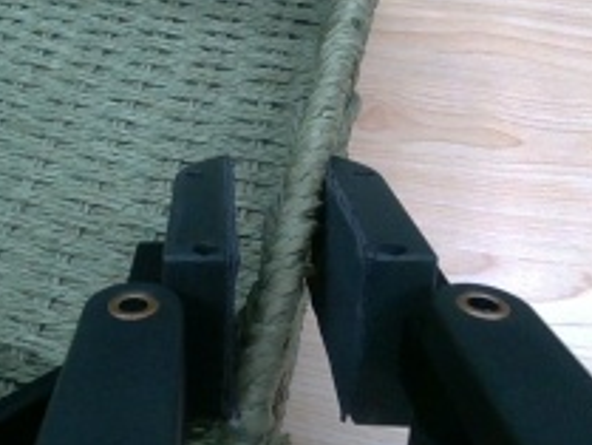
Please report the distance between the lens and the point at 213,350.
8.1 cm.

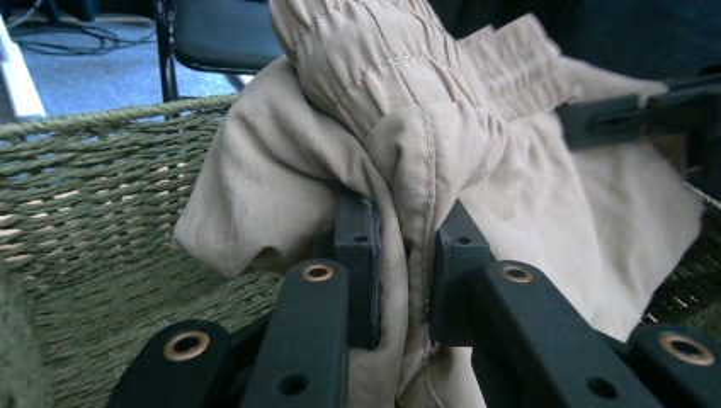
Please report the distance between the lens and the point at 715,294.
24.1 cm.

